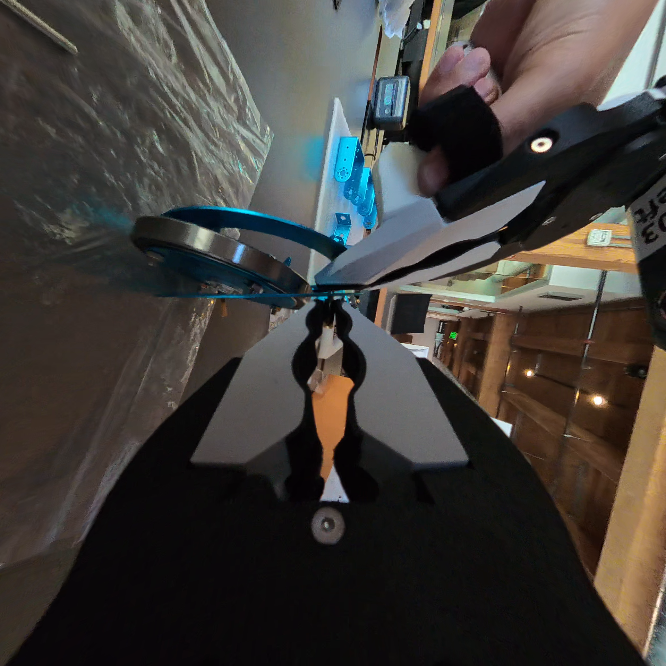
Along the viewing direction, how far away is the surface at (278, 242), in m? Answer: It's roughly 0.300 metres from the lens.
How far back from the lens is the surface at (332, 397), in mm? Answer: I'd estimate 496 millimetres.
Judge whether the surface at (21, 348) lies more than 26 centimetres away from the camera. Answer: No.
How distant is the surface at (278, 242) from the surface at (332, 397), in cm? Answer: It's about 29.4 centimetres.
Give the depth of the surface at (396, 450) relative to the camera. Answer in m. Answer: Maybe 0.066 metres.
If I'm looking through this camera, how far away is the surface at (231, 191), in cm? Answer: The depth is 21.7 centimetres.
